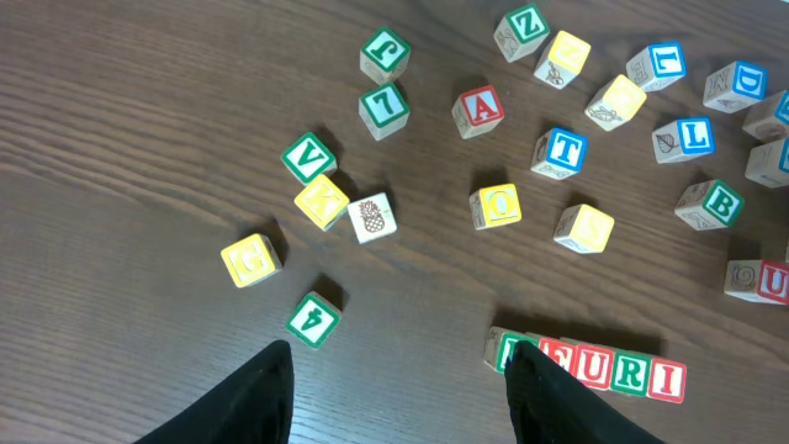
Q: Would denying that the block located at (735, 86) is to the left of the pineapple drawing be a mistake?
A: no
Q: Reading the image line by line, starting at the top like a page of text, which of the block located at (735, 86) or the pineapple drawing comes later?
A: the pineapple drawing
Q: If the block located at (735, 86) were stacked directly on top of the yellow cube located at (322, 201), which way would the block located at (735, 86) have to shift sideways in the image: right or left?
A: left
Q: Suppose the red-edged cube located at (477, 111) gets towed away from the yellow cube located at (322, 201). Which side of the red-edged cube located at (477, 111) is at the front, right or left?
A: right
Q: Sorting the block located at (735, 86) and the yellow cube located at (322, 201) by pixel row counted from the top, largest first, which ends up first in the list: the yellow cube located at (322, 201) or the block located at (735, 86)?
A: the yellow cube
